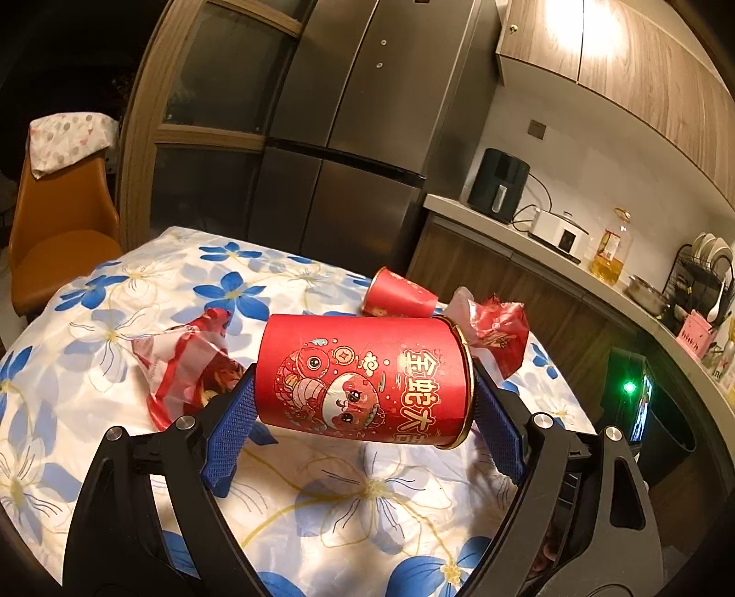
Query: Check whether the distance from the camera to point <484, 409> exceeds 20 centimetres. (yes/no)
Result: No.
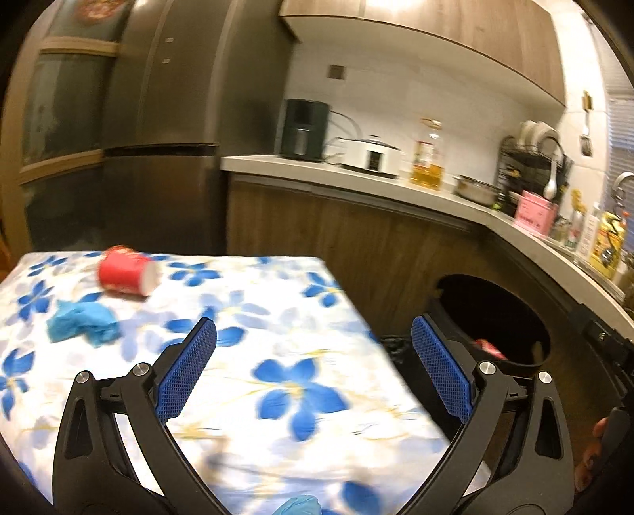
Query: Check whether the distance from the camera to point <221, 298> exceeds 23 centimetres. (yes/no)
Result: Yes.
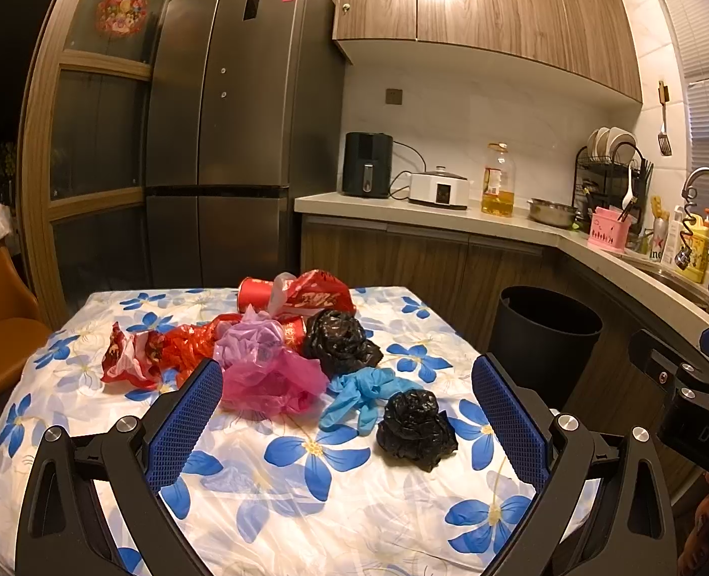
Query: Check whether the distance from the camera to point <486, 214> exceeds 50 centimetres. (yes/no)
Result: Yes.
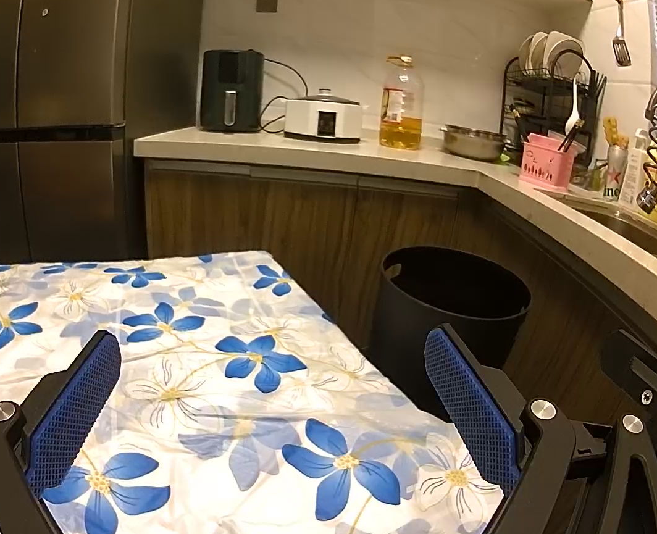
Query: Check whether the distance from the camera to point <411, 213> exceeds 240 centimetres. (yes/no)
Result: No.
